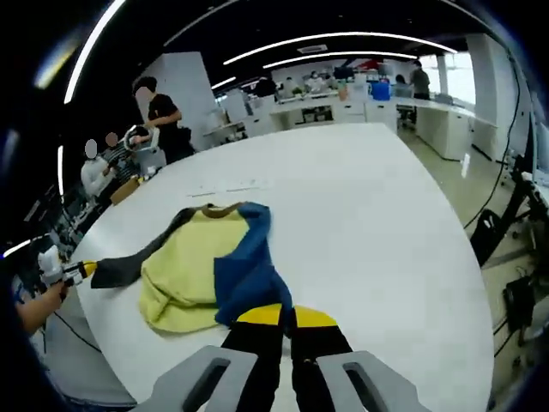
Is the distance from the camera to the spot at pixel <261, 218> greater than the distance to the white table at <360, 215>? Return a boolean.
True
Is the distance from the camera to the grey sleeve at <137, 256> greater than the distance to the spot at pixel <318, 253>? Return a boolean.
True
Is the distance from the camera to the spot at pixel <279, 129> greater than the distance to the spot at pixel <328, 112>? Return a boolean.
False
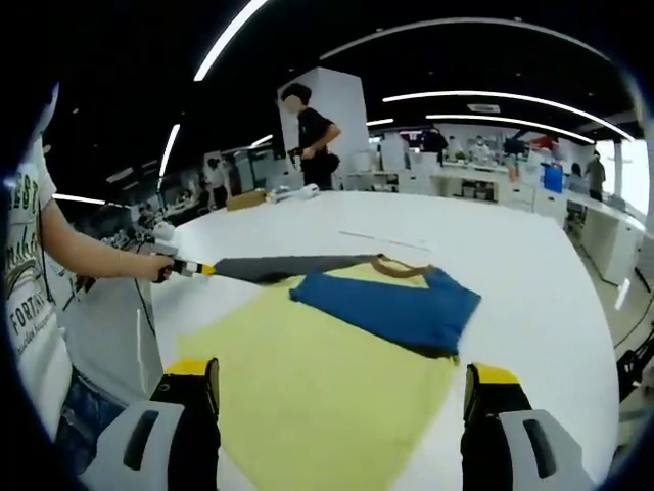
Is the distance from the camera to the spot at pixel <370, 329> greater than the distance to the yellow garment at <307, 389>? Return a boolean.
True
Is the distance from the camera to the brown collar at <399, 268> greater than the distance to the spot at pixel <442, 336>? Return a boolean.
True
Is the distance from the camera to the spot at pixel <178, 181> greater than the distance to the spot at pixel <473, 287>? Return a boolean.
True
